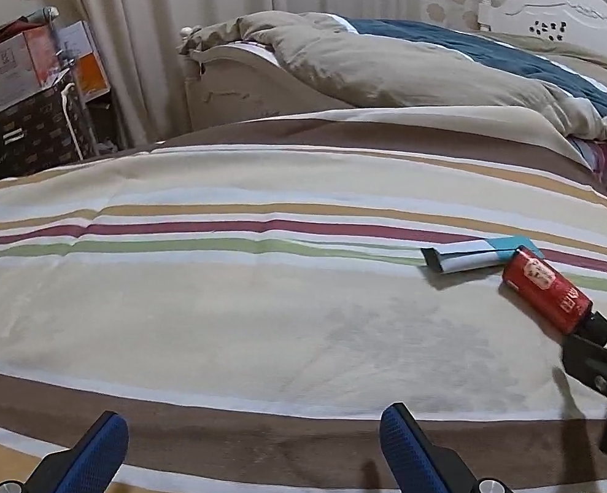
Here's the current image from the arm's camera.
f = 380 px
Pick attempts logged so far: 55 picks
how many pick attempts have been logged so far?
55 picks have been logged so far.
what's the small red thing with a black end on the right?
a small red bottle
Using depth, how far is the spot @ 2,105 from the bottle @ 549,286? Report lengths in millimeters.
1079 mm
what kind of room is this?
a bedroom
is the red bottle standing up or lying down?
It's tipped over, not standing upright.
